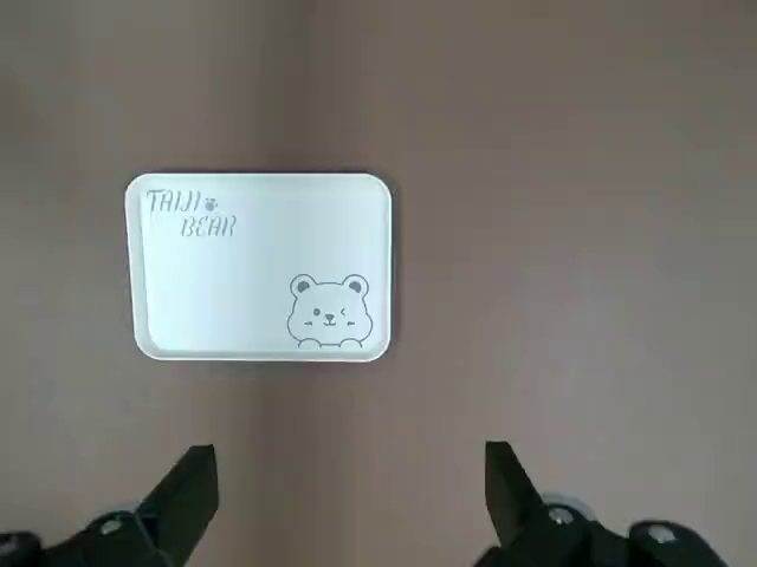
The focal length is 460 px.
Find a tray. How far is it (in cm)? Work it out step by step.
Location: (256, 266)
Opposite edges: (130, 267), (390, 267)
Size in the image = 390 - 130 = 260 px
Real size ≈ 31.2 cm
Distance from the camera = focal length × real size / size in the image = 460 × 31.2 / 260 = 55.2 cm
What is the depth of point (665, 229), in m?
0.534
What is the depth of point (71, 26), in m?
0.512
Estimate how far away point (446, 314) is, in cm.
55.1
